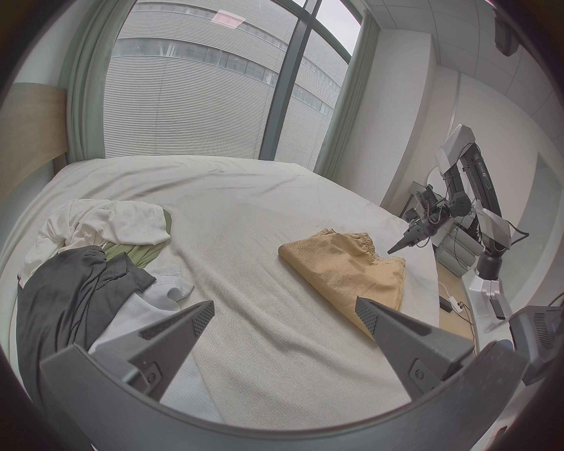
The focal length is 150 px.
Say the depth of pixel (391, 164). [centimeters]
about 154 cm
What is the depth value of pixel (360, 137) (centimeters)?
about 169 cm
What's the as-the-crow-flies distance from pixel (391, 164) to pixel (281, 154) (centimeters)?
about 135 cm
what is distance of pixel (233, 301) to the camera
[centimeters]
about 20 cm
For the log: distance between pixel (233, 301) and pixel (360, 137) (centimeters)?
about 225 cm
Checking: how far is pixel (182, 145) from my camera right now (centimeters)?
about 94 cm
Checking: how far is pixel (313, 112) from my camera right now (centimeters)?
about 143 cm
